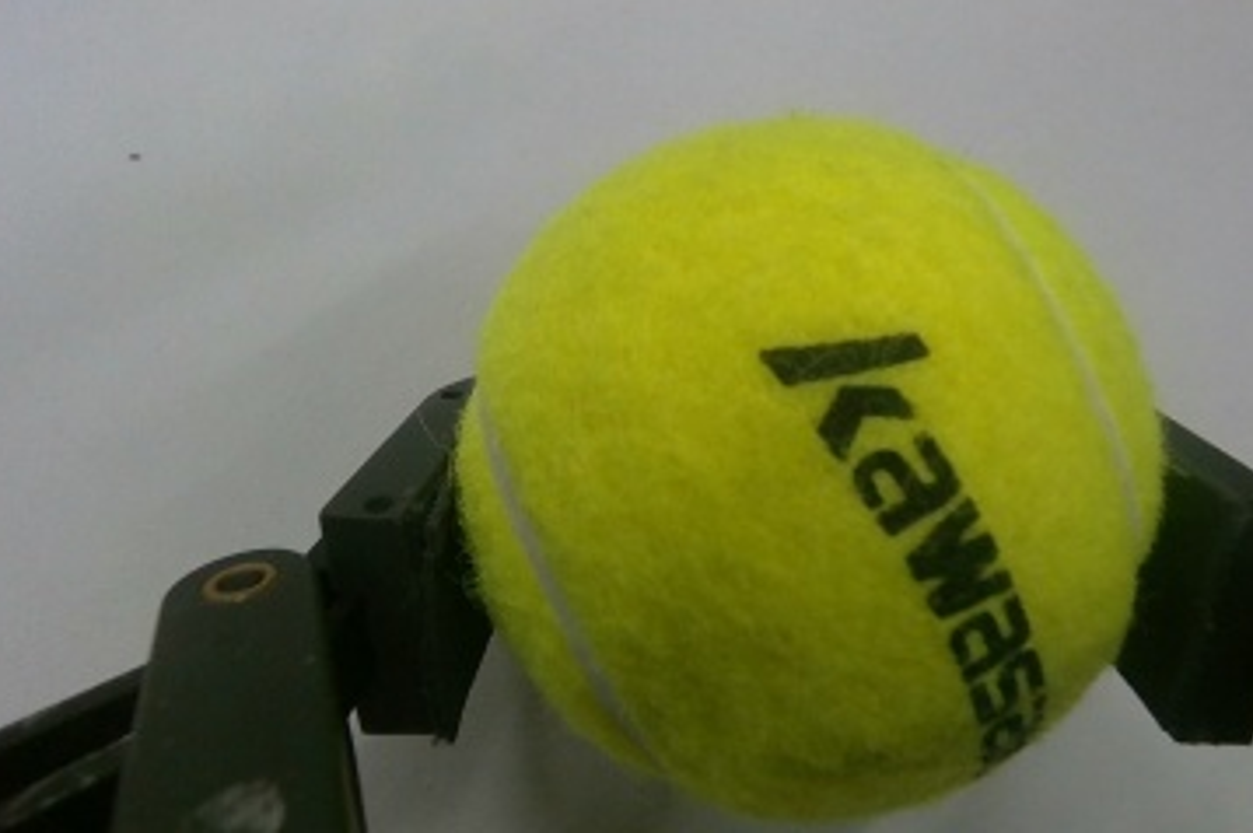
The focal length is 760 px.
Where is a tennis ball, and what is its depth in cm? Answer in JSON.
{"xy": [810, 460], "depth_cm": 4.1}
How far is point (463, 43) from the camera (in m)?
0.14
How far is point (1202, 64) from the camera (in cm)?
17.5
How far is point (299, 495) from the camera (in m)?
0.11
